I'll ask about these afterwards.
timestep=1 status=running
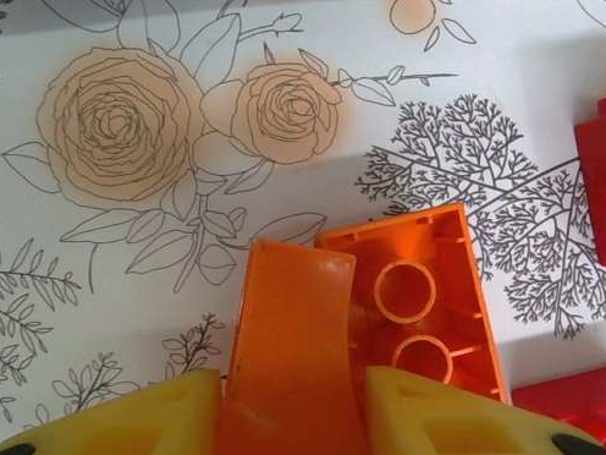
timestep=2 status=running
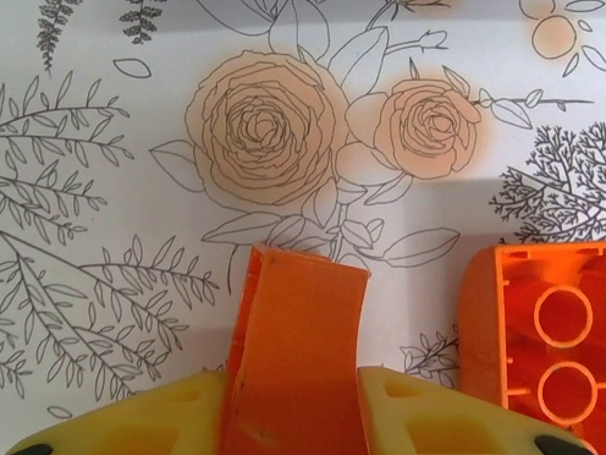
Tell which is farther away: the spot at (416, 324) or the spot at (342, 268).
the spot at (416, 324)
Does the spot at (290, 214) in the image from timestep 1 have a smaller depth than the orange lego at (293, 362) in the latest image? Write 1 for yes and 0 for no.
0
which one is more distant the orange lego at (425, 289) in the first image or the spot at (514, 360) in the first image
the spot at (514, 360) in the first image
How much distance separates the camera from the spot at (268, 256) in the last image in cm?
around 9.3 cm
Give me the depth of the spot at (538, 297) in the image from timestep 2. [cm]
around 10.2 cm
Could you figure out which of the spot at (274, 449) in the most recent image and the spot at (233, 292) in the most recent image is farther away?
the spot at (233, 292) in the most recent image
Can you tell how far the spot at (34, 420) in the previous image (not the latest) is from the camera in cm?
around 11.1 cm
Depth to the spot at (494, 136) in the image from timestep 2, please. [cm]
around 12.5 cm
